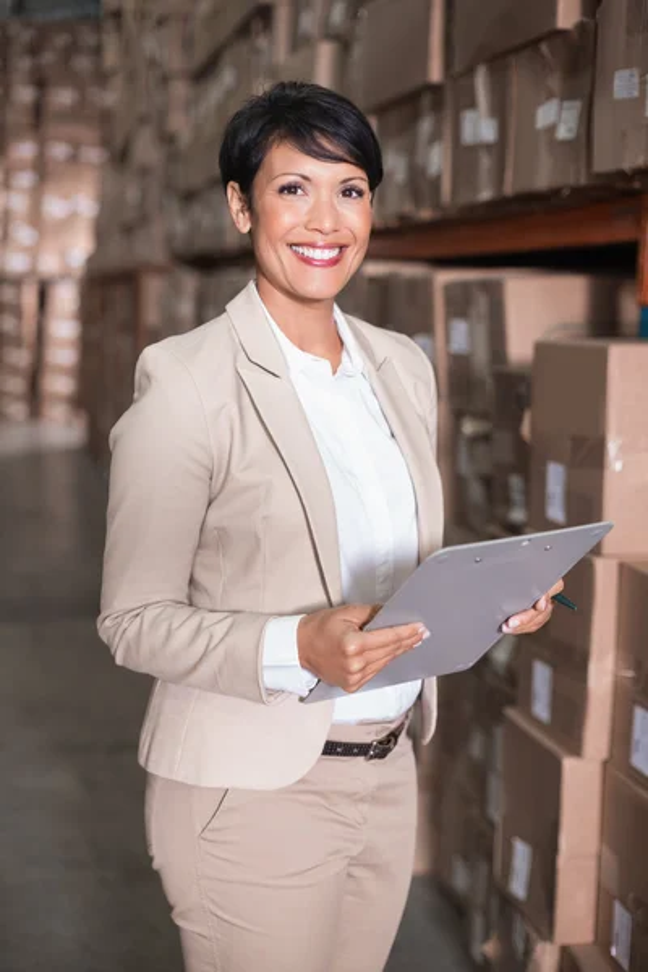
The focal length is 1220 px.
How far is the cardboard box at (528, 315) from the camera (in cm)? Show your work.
Edge pixels: (443, 329), (617, 329)
Physical size ≈ 35.8 cm
Apparent size = 617 - 443 = 174 px
Distance from the camera = focal length · physical size / apparent size = 1220 · 35.8 / 174 = 251.0 cm
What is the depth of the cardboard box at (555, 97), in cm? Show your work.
Edge pixels: (552, 34), (546, 190)
Physical size ≈ 28.9 cm
Apparent size = √((552 - 546)² + (190 - 34)²) = 156 px
Distance from the camera = focal length · physical size / apparent size = 1220 · 28.9 / 156 = 226.0 cm
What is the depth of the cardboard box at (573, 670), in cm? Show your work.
Edge pixels: (589, 555), (580, 757)
Physical size ≈ 34.0 cm
Apparent size = √((589 - 580)² + (757 - 555)²) = 202 px
Distance from the camera = focal length · physical size / apparent size = 1220 · 34.0 / 202 = 205.3 cm
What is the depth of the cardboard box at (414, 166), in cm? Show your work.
Edge pixels: (411, 96), (415, 220)
Physical size ≈ 30.2 cm
Apparent size = √((415 - 411)² + (220 - 96)²) = 124 px
Distance from the camera = focal length · physical size / apparent size = 1220 · 30.2 / 124 = 297.1 cm
